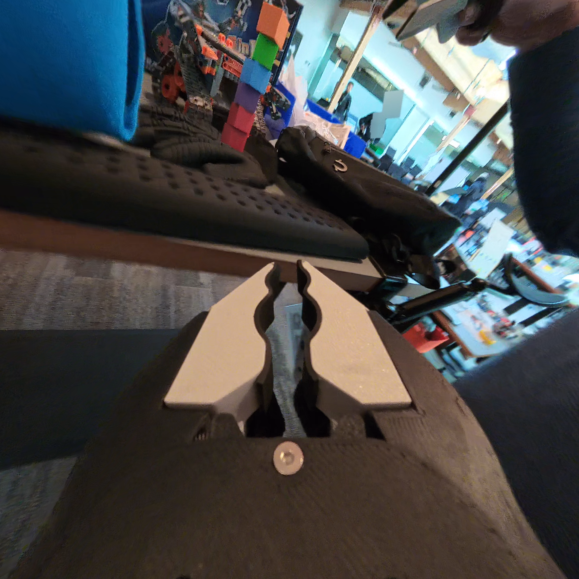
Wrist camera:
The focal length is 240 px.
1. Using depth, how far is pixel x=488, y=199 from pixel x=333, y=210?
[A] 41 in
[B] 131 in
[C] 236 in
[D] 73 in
[C]
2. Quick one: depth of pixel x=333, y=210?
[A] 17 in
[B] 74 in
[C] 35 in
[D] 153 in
[A]
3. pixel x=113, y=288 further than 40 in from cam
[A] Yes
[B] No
[A]
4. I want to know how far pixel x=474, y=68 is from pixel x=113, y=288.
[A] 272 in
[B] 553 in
[A]
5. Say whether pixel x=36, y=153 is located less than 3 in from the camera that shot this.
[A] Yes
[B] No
[B]
